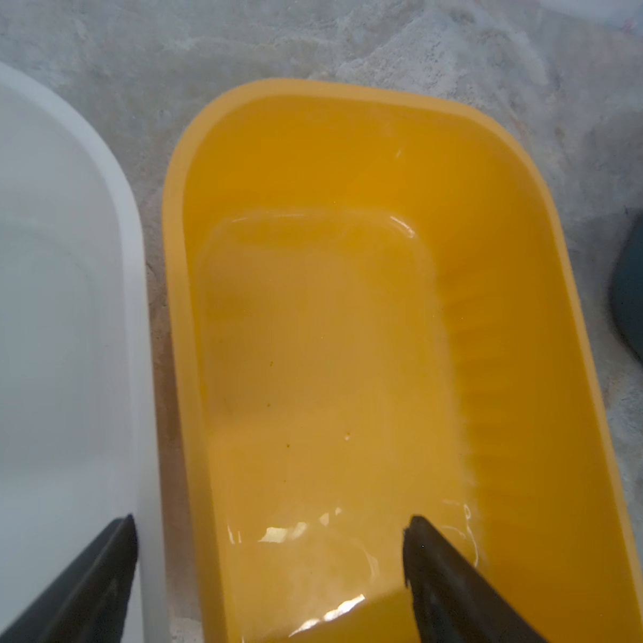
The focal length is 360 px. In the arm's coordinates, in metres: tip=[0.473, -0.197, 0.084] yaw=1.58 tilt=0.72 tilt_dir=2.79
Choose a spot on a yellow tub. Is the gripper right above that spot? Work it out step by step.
Yellow tub: pixel (383, 363)
Spot straight below the gripper: (222, 487)
Error right in the picture ≈ 0.083 m
Error up in the picture ≈ 0.052 m
Picture right, in the arm's axes = (cos(yaw), sin(yaw)) = (cos(1.58), sin(1.58)) = (-0.009, 1.000)
Picture up, in the arm's axes = (-sin(yaw), cos(yaw)) = (-1.000, -0.009)
Move = error right × picture right + error up × picture up = 0.083 × (-0.009, 1.000) + 0.052 × (-1.000, -0.009) = (-0.053, 0.083) m
New position = tip + move = (0.473, -0.197) + (-0.053, 0.083) = (0.420, -0.114) m
Length of the move = √((-0.053)² + 0.083²) = 0.098 m
Lined up (within 0.02 m)? 0.098 ≥ 0.02, so no
